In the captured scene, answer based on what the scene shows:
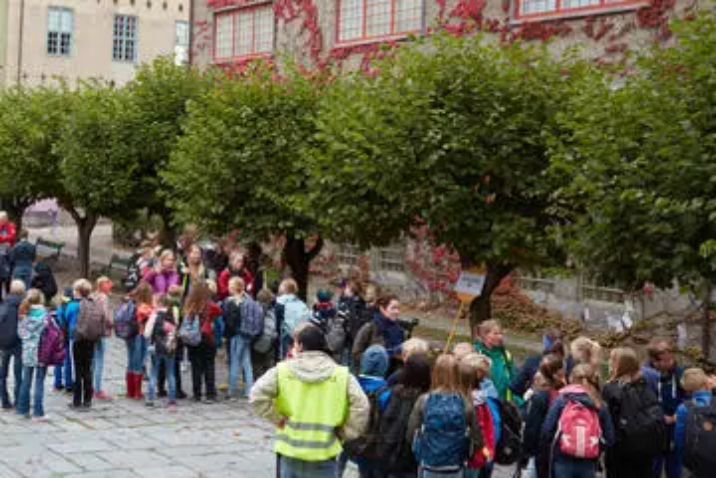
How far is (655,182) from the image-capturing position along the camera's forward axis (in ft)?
38.6

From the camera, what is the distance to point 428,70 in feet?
49.6

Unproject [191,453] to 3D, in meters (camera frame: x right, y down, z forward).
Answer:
(-1.82, 2.34, 12.36)

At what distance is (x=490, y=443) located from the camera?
925 centimetres

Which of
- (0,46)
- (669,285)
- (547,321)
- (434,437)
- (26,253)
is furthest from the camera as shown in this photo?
(0,46)

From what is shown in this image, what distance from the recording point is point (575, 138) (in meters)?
13.4

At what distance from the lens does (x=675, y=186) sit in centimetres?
1156

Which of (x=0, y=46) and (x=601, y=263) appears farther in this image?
(x=0, y=46)

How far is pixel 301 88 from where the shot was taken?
1955 cm

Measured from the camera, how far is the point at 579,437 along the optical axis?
30.4ft

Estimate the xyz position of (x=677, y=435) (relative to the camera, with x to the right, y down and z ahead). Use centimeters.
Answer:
(271, 168, 1035)

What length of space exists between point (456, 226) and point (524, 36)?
7.89 meters

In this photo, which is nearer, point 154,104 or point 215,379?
point 215,379

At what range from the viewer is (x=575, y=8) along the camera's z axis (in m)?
21.0

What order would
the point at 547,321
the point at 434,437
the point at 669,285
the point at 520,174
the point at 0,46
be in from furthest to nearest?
the point at 0,46, the point at 547,321, the point at 520,174, the point at 669,285, the point at 434,437

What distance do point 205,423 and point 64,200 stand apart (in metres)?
15.7

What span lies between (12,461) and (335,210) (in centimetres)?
621

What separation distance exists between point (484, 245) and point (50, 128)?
1589cm

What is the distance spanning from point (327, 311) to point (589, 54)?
772cm

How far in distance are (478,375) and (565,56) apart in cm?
819

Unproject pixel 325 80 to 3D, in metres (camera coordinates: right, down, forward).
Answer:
(-0.60, -2.89, 20.58)

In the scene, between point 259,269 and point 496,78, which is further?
point 259,269

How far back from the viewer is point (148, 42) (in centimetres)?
5275
